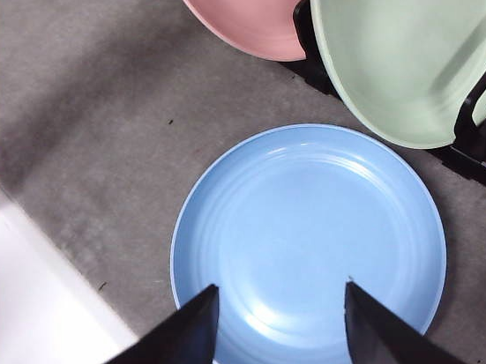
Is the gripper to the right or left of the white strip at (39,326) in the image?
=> right
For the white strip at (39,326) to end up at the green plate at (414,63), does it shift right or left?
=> right
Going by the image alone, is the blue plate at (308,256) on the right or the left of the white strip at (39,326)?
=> right
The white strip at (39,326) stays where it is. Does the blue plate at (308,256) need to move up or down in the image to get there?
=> down
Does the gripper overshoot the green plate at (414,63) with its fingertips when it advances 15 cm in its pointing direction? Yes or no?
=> no
